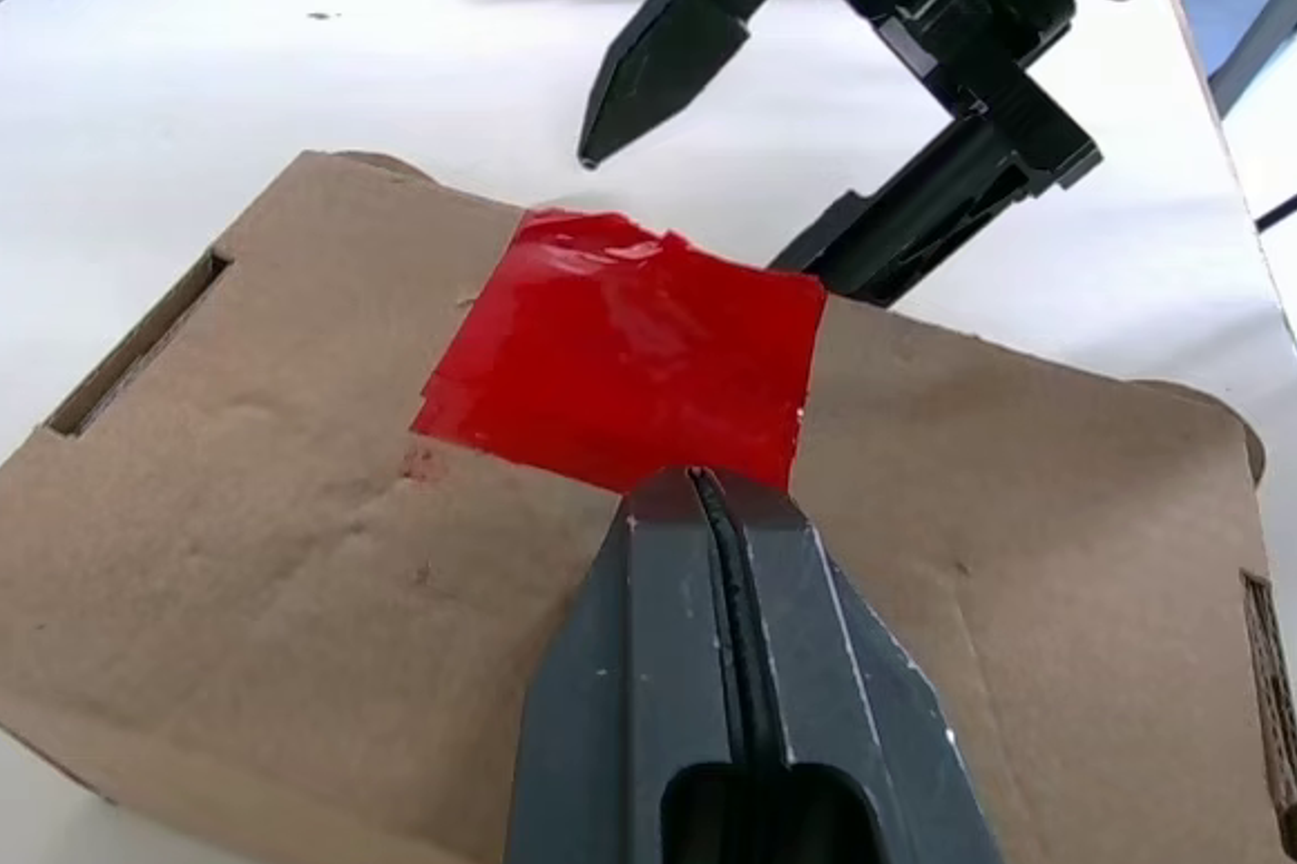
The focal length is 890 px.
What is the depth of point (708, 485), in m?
0.096
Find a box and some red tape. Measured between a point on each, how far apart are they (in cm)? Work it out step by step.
Box: pixel (266, 610), depth: about 9.4 cm
Red tape: pixel (619, 353), depth: about 12.3 cm
Gap across the image: about 4.8 cm
Depth gap = 12.3 - 9.4 = 2.9 cm
Distance = sqrt(gap across the image^2 + depth gap^2) = sqrt(4.8^2 + 2.9^2) = 5.6 cm
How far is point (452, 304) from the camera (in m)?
0.126
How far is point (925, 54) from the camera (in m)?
0.166
